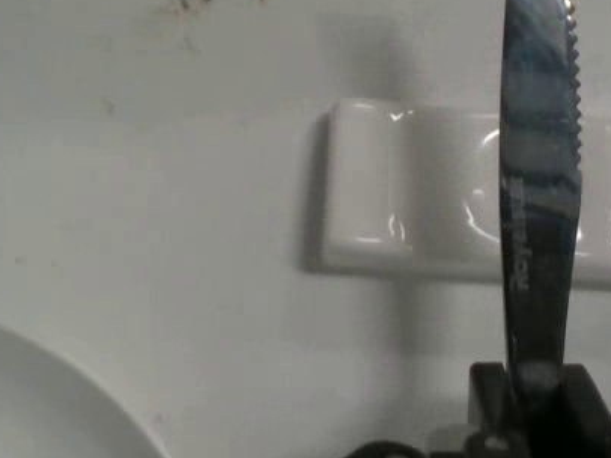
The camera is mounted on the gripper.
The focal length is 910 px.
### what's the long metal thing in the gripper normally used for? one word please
cutting

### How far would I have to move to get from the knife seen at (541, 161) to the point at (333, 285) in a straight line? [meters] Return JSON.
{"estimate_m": 0.098}

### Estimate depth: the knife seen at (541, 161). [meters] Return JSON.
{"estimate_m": 0.159}

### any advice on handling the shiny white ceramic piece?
set it down gently, it may chip

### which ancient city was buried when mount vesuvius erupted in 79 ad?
pompeii, along with herculaneum

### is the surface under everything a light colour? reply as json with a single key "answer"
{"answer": "yes"}

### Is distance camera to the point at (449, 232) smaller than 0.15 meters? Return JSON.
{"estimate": false}

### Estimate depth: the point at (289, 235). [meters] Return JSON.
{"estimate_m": 0.249}

